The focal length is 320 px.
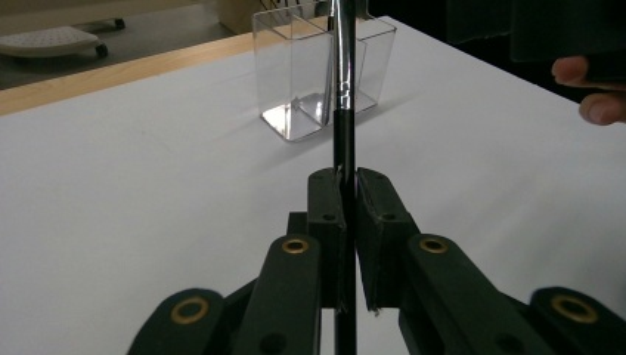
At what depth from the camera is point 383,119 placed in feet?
1.13

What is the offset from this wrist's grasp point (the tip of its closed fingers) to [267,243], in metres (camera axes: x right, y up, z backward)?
(-0.042, -0.040, -0.118)

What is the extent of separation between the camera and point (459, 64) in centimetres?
44.9

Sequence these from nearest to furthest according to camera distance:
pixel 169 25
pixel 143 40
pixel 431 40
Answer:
1. pixel 431 40
2. pixel 143 40
3. pixel 169 25

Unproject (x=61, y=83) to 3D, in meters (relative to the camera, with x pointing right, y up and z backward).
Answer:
(-0.309, 0.115, -0.389)

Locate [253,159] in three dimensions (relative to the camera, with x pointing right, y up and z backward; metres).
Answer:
(-0.055, 0.017, -0.291)

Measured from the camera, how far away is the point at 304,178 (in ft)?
0.91

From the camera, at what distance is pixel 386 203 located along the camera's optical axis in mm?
77

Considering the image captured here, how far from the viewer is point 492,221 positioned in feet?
0.85

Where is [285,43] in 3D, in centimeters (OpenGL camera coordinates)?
(-2.1, 10.1, -24.2)

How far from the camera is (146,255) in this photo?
0.717 feet

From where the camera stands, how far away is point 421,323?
65mm

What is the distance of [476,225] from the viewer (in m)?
0.26

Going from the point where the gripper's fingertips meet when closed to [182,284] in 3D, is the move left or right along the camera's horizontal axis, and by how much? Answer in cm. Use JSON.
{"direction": "left", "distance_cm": 9.4}

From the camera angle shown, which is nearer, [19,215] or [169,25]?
[19,215]

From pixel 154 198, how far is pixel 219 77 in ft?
0.62

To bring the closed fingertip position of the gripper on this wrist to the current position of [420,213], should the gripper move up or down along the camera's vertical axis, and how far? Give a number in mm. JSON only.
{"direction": "down", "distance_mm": 22}

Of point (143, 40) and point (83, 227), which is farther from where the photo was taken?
point (143, 40)

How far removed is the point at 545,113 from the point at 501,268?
246 millimetres

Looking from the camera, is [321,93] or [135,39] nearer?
[321,93]

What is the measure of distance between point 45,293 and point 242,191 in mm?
141

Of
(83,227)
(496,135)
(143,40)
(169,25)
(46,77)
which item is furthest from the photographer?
(169,25)

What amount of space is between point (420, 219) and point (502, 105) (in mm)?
224

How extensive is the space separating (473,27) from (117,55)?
1.85m

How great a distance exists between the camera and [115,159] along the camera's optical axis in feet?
0.92

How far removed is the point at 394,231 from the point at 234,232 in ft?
0.61

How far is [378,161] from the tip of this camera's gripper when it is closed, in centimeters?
19.3
